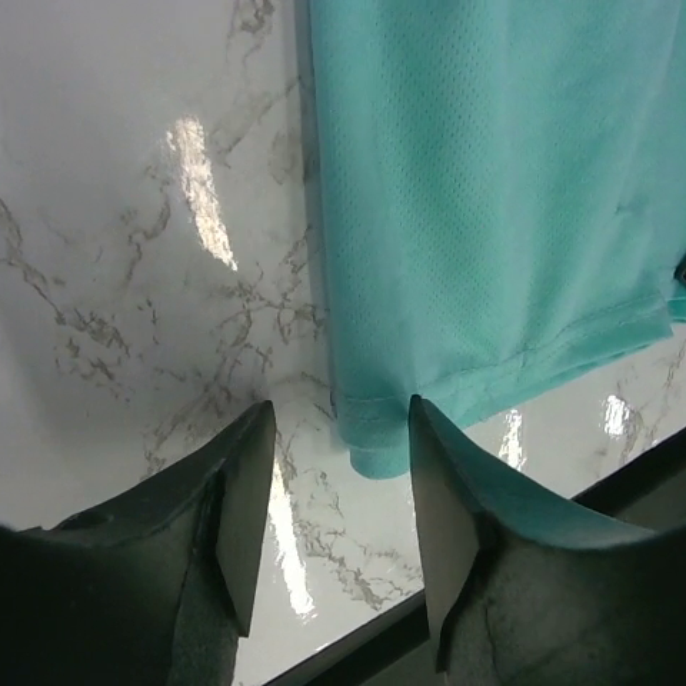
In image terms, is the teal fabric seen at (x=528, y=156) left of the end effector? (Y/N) N
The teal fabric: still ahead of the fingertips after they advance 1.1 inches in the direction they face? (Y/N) Y
